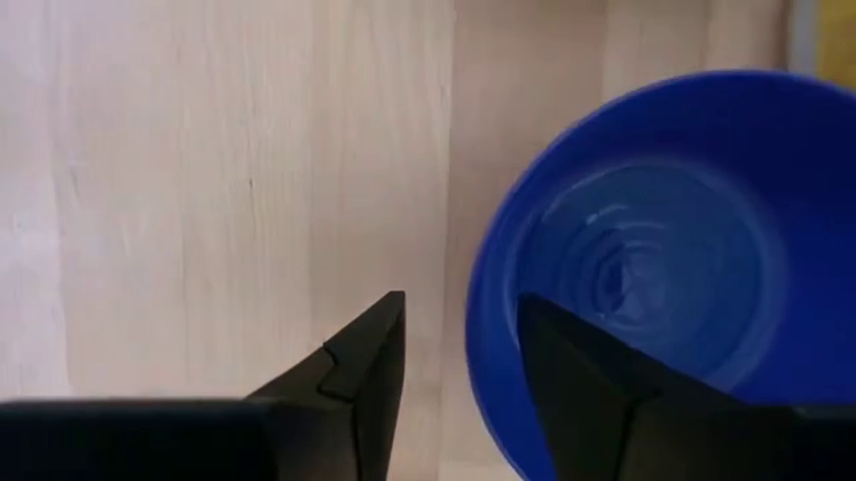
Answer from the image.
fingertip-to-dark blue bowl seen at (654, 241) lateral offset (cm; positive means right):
+6
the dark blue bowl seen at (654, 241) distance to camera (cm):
14
